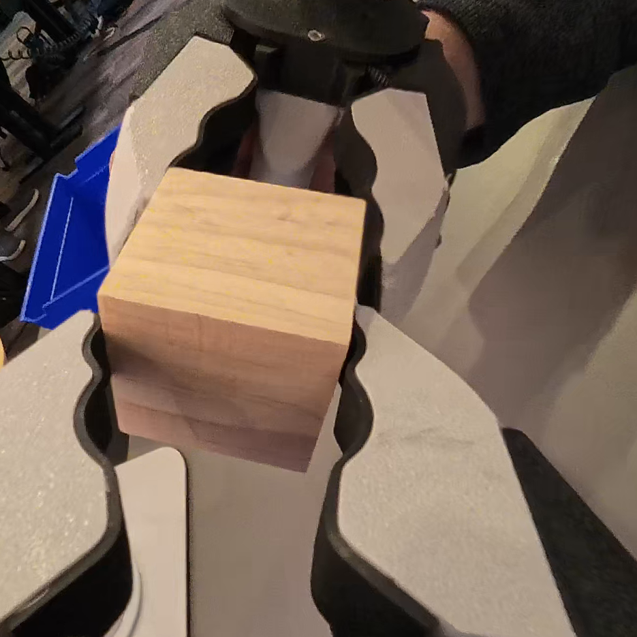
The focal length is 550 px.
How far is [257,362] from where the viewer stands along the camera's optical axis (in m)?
0.113

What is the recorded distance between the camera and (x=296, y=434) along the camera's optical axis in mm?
129

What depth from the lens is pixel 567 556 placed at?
7.4cm

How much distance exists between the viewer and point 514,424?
32.3 centimetres

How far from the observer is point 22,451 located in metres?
0.076

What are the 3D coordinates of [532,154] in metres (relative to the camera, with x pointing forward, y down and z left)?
(0.409, -0.106, -0.134)

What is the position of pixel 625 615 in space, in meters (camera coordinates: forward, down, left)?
(0.068, 0.035, -0.034)

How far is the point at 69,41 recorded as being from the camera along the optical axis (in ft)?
11.405

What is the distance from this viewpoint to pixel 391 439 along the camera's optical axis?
0.089 m

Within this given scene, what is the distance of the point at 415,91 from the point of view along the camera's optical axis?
196mm

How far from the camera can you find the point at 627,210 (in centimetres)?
35.8
